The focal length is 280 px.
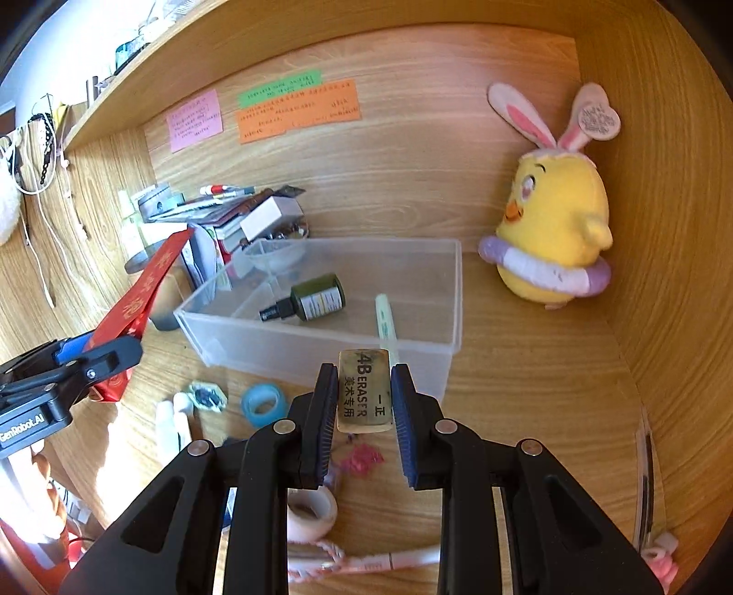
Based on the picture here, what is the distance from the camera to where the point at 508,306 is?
0.966 feet

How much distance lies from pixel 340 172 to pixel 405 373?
358 mm

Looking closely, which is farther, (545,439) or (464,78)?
(464,78)

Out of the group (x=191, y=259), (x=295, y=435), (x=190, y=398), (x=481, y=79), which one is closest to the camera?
(x=295, y=435)

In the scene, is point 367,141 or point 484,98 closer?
point 484,98

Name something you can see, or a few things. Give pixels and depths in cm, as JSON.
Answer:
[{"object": "dark green dropper bottle", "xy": [316, 300], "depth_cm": 29.6}, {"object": "yellow bunny-eared plush", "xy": [555, 238], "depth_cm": 21.3}, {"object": "pale green pen", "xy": [387, 325], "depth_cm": 26.9}]

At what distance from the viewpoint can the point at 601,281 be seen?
0.197m

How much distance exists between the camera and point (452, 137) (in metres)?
0.314

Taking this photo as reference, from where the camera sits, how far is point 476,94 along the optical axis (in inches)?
10.55

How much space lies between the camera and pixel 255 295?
1.151 feet

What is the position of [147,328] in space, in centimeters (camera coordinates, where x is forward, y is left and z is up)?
(35.9, 34.5, -4.0)

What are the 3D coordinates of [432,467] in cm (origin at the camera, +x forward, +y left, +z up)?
(6.5, -1.9, -4.4)

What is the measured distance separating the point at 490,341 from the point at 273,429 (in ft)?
0.785

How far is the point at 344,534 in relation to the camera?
135 mm

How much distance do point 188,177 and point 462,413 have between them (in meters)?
0.589

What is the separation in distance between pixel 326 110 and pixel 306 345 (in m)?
0.331

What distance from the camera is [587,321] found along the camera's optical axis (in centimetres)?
24.7

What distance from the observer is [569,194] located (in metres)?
0.195
